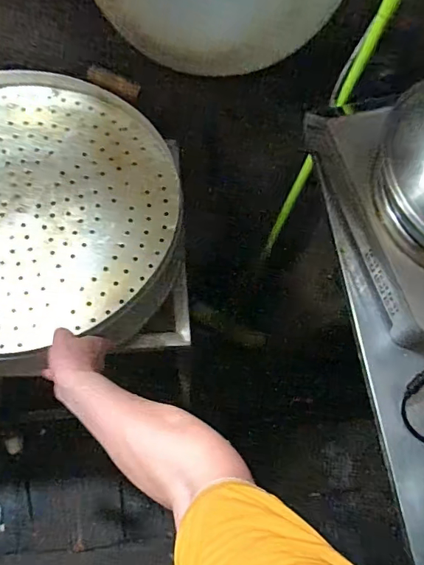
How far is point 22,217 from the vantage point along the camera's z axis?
77.3 centimetres

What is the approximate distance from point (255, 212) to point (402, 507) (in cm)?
79.3

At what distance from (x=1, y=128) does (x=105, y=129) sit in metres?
0.17

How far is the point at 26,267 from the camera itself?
738 millimetres

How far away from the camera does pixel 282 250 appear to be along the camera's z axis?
1.20 meters

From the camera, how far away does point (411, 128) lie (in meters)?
0.68

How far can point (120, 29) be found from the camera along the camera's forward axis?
82.9 centimetres

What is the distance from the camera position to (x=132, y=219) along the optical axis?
0.78 m

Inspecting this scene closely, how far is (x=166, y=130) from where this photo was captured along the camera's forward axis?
3.180ft

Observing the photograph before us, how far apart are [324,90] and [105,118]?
16.22 inches

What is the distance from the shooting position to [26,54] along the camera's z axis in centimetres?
86.8

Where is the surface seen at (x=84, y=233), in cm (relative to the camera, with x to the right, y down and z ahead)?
(-19.4, -6.8, 76.6)

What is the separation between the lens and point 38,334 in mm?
694

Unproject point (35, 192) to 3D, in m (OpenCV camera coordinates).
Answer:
(-0.274, -0.133, 0.791)

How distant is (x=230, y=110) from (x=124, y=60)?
0.716 feet

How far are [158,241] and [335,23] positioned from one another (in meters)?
0.49

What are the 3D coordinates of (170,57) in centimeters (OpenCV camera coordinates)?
(-6.5, -38.7, 89.1)
